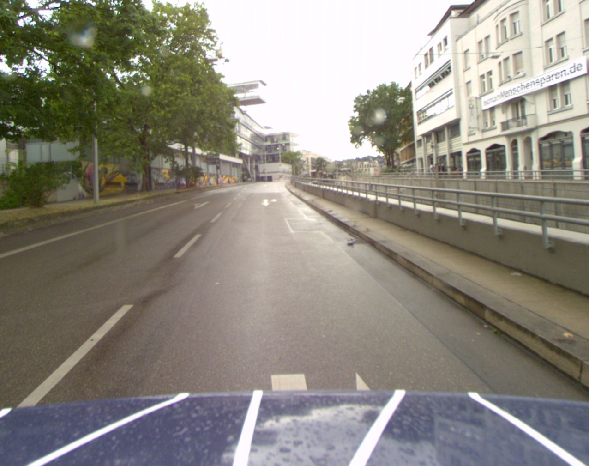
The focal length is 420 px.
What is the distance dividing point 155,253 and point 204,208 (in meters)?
12.1

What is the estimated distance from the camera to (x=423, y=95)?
5786cm

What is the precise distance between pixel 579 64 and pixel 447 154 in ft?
87.9

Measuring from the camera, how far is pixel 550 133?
111ft

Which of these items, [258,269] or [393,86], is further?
[393,86]

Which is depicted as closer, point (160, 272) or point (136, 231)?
point (160, 272)

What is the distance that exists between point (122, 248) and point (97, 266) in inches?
73.0

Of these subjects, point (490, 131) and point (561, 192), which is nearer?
point (561, 192)

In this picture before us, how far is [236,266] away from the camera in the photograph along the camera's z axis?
785cm

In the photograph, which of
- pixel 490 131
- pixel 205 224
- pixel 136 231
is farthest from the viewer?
pixel 490 131

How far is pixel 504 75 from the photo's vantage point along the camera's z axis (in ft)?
124

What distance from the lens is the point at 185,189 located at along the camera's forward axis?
38.3 m

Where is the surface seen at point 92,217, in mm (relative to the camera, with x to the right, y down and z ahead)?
(-8759, -664, 17410)

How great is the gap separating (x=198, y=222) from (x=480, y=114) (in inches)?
1484

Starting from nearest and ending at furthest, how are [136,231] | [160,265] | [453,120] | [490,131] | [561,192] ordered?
[160,265] < [136,231] < [561,192] < [490,131] < [453,120]

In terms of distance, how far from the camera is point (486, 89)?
42.2m

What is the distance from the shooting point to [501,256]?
596 cm

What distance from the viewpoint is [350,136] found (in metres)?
78.6

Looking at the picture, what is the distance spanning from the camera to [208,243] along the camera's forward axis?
33.9 feet

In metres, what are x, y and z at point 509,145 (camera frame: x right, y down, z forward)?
(18.98, -7.97, 38.71)

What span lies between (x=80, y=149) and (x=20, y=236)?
15.7m

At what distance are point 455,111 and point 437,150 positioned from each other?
34.3ft

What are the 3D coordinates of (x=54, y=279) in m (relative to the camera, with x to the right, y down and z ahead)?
(-4.24, 0.81, 7.17)
